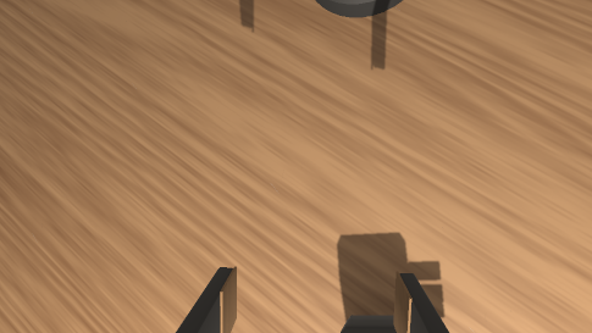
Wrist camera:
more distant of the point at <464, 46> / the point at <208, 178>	The point at <208, 178>
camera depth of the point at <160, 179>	28.4cm
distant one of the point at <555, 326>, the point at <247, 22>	The point at <247, 22>
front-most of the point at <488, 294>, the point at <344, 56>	The point at <488, 294>
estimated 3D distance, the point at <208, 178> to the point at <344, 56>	13.5cm
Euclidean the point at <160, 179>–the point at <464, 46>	24.0cm
